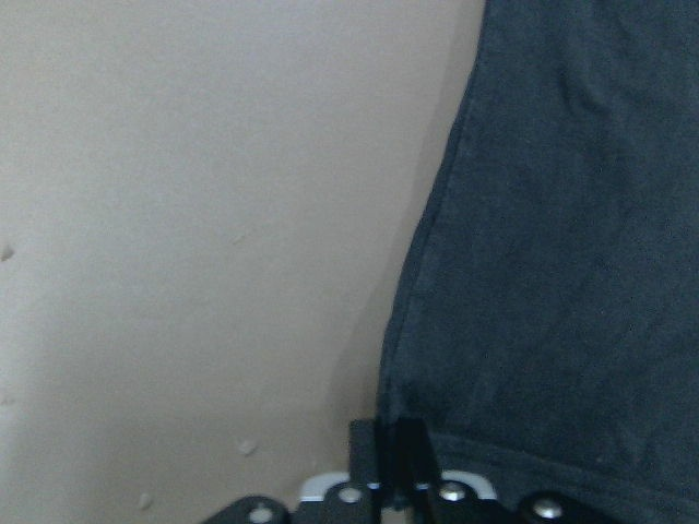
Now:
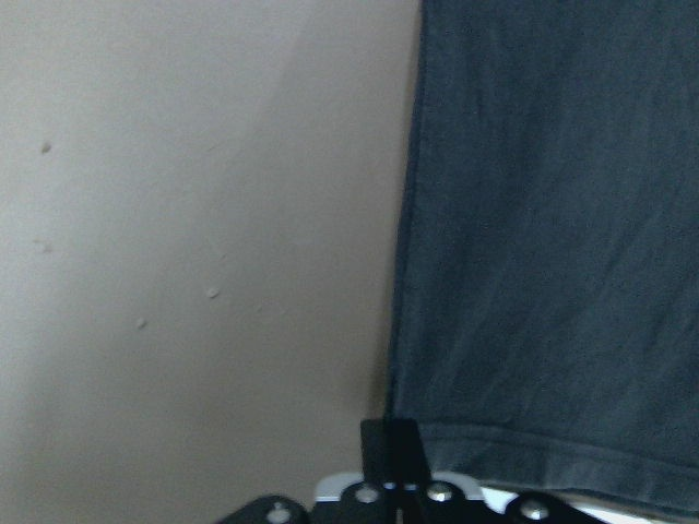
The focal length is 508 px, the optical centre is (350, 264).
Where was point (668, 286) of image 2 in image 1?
out of view
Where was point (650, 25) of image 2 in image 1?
out of view
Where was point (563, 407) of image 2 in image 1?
out of view
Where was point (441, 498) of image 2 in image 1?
on the gripper
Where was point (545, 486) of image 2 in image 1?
out of view
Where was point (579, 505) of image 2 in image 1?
out of view
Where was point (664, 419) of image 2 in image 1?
out of view
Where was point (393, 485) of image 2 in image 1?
on the gripper
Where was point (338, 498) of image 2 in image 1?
on the gripper
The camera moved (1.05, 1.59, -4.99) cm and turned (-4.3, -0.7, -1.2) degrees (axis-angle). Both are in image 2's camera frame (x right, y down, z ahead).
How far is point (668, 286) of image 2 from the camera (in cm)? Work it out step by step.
Match in image 1: out of view, so can't triangulate
Estimated depth ≈ 18.9 cm
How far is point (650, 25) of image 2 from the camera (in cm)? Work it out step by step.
Match in image 1: out of view, so can't triangulate
Estimated depth ≈ 19.6 cm
